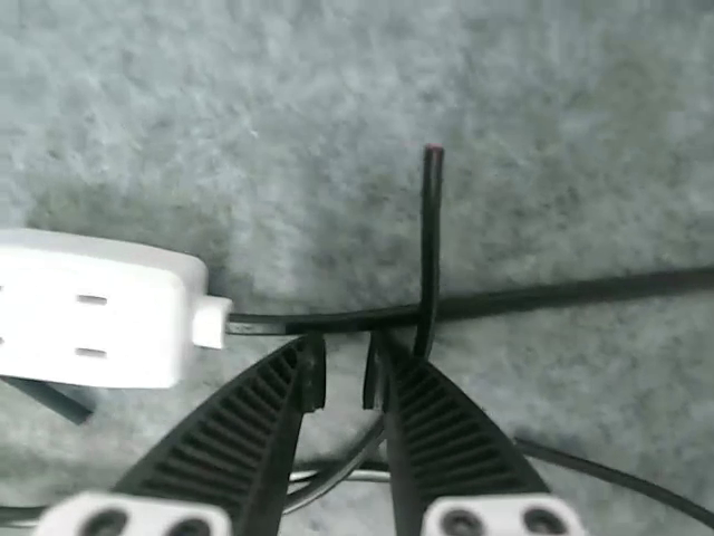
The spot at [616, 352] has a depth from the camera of 5.4 inches.
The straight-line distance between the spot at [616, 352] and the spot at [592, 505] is 1.8 inches.
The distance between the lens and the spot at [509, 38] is 5.1 inches.
